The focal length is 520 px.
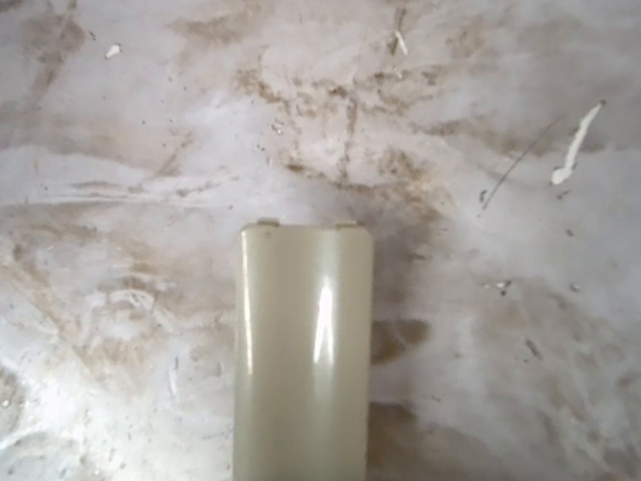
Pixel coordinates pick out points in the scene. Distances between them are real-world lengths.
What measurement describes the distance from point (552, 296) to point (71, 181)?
11.3cm

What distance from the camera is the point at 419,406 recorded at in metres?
0.109

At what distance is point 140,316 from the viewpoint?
119 mm

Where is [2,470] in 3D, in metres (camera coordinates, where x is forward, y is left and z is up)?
(0.118, 0.074, -0.050)

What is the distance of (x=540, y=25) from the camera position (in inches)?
4.60

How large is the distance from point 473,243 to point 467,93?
3.1 cm

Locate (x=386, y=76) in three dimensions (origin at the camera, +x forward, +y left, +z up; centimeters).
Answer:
(12.0, -1.5, 3.5)

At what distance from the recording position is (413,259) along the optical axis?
11.3 cm

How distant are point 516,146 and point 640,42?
33mm

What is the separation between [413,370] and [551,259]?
0.118ft

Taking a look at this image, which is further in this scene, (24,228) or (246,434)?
(24,228)

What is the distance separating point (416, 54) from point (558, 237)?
4.9cm

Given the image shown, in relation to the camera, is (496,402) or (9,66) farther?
(9,66)

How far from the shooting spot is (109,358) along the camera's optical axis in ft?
0.388

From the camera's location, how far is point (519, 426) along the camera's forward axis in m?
0.107

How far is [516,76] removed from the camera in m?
0.116

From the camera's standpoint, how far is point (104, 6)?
0.429 feet

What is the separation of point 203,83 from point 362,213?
0.049 m

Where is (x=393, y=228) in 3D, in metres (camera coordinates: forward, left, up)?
(0.115, -0.016, 0.003)

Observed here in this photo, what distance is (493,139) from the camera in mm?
115

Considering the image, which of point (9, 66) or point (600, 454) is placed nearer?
point (600, 454)
